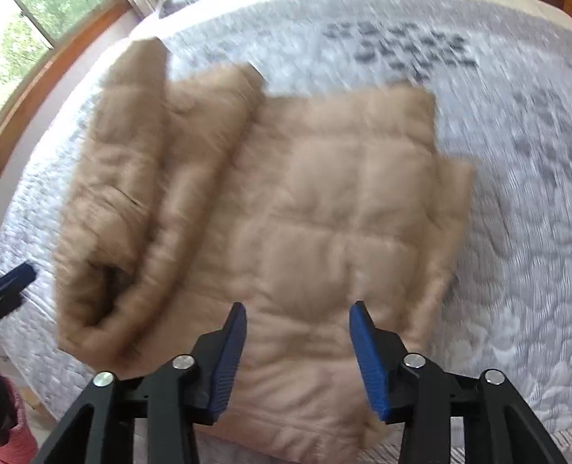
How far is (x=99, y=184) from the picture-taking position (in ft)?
0.577

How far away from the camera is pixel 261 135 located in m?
0.202

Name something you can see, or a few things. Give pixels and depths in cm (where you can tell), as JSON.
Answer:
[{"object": "pink garment", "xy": [1, 463]}, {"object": "window", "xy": [15, 35]}, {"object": "tan quilted jacket", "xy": [298, 217], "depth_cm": 16.5}]

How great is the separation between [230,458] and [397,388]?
6.74 inches

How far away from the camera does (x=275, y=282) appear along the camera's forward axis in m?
0.157

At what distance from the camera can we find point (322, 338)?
0.145 metres

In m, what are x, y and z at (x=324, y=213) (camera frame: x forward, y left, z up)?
(0.160, -0.022, 0.011)

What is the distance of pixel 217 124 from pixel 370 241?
0.137 metres

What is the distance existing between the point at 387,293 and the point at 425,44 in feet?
1.010

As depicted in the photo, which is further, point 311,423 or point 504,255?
point 504,255

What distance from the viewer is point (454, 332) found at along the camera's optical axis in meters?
0.149

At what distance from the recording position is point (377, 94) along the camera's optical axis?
0.172 meters

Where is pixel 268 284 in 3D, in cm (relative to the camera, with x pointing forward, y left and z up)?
(15.8, 1.0, -3.0)

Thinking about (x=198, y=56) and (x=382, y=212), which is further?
(x=198, y=56)

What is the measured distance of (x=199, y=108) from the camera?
199 mm

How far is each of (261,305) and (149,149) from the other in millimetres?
138

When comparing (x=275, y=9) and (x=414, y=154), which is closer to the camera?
(x=414, y=154)

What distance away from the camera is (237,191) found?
7.47 inches
